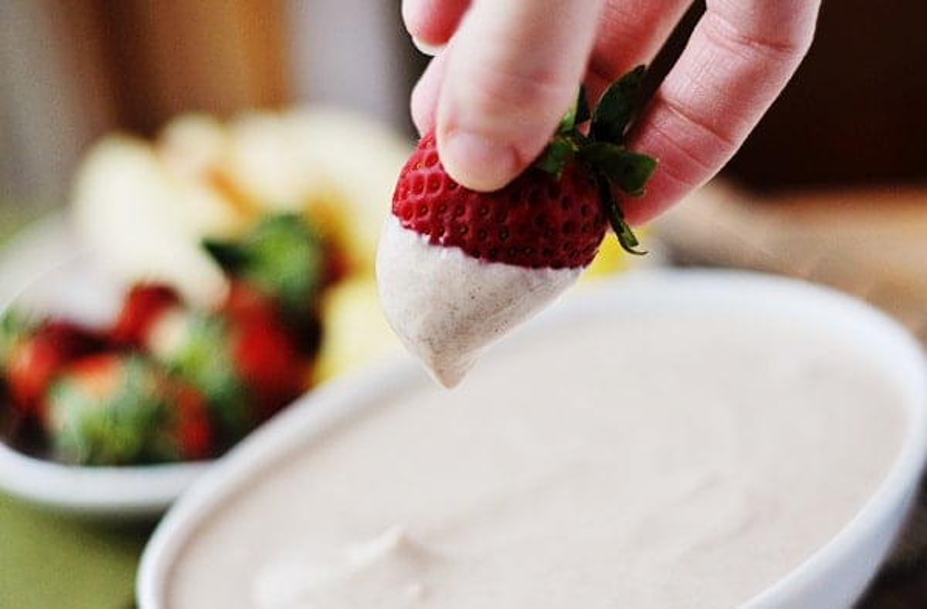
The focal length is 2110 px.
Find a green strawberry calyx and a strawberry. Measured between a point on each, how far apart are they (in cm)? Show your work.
Green strawberry calyx: at (604, 149), depth ≈ 31.0 cm
Strawberry: at (504, 234), depth ≈ 30.7 cm
Difference across the image ≈ 1.9 cm
Depth difference = 31.0 - 30.7 = 0.3 cm
Total distance = √(difference across the image² + depth difference²) = √(1.9² + 0.3²) = 1.9 cm
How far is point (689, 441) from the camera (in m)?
0.393
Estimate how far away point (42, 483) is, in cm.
42.5
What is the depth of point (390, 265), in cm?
31.5
